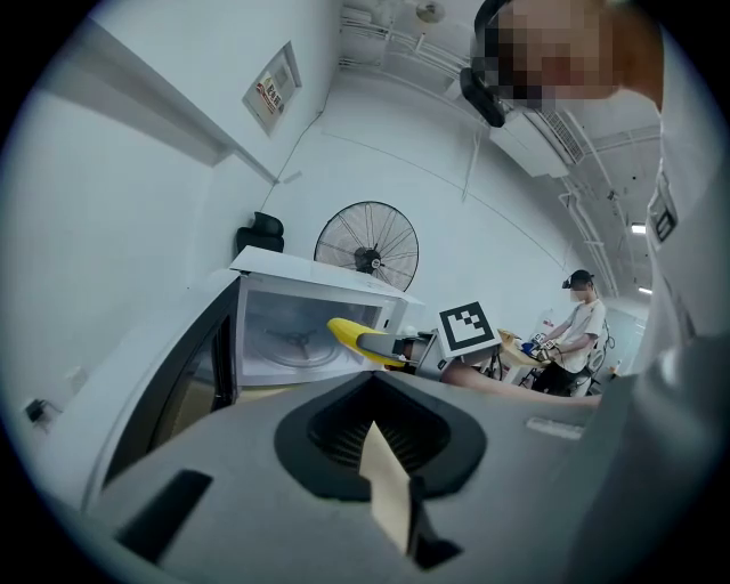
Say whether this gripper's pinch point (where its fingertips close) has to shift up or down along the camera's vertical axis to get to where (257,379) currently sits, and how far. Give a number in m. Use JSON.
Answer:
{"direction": "down", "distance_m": 0.130}

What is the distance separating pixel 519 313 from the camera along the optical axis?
2.12 m

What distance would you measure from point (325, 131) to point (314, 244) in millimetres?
1178

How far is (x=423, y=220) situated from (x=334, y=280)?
159.4 cm

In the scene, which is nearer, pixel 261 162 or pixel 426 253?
pixel 261 162

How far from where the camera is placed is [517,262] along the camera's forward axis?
191.2 centimetres

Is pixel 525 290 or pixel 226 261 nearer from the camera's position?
pixel 226 261

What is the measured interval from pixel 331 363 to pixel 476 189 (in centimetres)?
225.0

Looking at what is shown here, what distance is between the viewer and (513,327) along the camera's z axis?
2170mm

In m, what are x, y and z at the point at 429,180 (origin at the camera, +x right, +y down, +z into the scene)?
(0.639, -1.128, 1.571)

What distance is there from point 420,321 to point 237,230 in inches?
53.23

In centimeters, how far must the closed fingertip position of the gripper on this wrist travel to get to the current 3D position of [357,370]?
37.0

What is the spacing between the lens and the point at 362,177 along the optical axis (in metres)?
1.50

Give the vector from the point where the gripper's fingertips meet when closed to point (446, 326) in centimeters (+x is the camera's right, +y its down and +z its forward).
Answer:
(8.4, -0.9, 7.9)

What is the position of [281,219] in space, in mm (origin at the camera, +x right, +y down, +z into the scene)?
(-830, -663, 1483)

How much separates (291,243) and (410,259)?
1.12m

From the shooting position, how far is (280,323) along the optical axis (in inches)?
19.54

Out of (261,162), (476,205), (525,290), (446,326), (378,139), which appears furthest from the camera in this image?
(525,290)

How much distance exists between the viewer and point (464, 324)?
181mm

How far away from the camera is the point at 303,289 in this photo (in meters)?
0.29

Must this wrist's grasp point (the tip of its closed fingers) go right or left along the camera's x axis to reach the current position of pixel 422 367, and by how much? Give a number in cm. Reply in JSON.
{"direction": "right", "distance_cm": 5.3}

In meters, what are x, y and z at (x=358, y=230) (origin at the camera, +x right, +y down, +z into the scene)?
(-0.060, -0.376, 1.086)

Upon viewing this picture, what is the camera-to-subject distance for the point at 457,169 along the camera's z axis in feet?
5.13

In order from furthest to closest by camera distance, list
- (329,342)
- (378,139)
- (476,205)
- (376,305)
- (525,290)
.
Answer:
(525,290), (476,205), (378,139), (329,342), (376,305)

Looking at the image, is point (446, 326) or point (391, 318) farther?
point (391, 318)

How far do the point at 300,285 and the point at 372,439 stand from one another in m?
0.33

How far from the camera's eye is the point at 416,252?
3.997 ft
